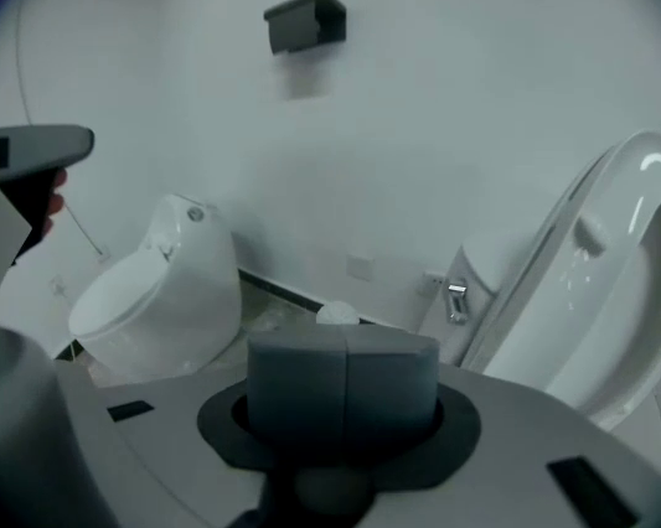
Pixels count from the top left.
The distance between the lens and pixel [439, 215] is 16.2 in.
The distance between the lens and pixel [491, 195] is 12.9 in.
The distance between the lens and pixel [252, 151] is 22.4 in.
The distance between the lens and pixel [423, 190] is 15.8 in.
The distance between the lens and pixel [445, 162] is 13.6 in.
